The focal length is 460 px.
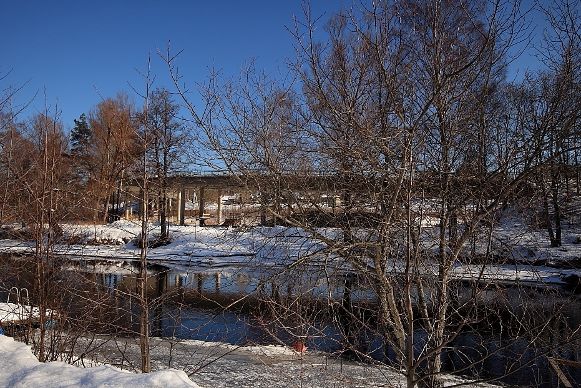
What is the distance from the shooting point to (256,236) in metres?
6.10

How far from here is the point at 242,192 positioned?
5.71 metres

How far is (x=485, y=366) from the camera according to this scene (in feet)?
31.1

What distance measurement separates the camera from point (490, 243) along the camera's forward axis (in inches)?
180

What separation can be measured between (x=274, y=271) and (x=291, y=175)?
1.17 meters

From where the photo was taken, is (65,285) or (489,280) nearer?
(489,280)

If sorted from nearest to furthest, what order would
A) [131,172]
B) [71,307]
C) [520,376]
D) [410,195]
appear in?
[410,195], [131,172], [520,376], [71,307]

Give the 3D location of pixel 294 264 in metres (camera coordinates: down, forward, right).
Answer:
(0.71, 4.68, 0.04)

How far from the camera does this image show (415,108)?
5362 mm

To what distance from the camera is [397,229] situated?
175 inches

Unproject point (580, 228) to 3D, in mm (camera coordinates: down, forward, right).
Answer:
(933, 12662, 7868)

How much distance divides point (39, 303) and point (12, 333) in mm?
2692

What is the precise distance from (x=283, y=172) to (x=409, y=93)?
1.70m

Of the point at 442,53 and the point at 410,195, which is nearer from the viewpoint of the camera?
the point at 410,195

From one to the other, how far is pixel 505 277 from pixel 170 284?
47.1ft

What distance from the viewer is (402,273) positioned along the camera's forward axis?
454cm

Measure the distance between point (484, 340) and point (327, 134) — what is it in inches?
110

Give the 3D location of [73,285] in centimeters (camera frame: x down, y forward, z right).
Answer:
(238, 1199, -565)

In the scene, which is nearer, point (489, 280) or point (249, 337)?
point (489, 280)

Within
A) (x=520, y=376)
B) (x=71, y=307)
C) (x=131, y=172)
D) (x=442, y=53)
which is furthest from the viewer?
(x=71, y=307)

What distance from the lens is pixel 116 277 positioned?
18092mm

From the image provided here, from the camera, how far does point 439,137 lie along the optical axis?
569 cm

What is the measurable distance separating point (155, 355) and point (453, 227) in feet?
22.0
